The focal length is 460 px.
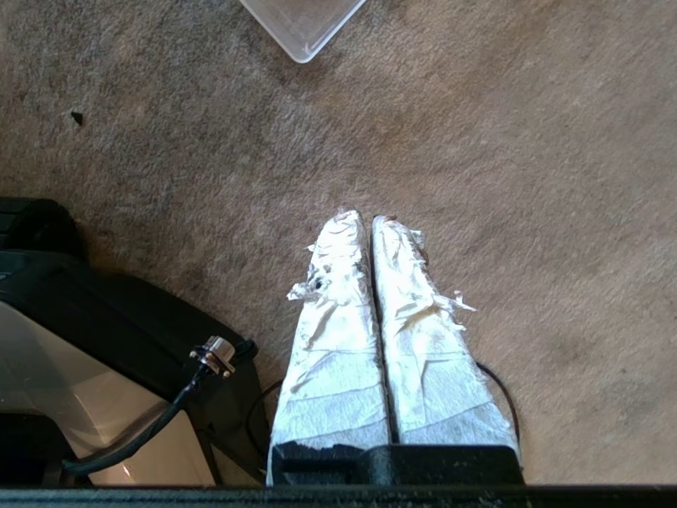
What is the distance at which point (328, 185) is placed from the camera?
50.8cm

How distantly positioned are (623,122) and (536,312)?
0.235m

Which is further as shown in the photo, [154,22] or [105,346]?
[154,22]

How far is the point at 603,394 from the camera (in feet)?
2.042

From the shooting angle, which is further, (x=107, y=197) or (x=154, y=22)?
(x=107, y=197)

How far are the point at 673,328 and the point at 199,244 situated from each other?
602 mm

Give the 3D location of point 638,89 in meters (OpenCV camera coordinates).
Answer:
(0.308, -0.169, 0.471)

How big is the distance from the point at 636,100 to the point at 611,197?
0.341 ft

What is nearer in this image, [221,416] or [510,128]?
[221,416]

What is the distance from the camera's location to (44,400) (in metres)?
0.313

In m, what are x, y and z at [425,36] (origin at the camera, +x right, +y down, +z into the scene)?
(0.086, -0.216, 0.452)

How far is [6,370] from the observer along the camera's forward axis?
0.302 meters

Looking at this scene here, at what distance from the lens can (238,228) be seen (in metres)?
0.526

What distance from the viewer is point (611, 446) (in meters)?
0.662

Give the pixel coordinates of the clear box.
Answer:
(301,27)

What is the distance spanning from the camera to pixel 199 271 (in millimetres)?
546

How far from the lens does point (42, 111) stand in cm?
47.7

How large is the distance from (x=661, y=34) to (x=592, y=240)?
0.217m
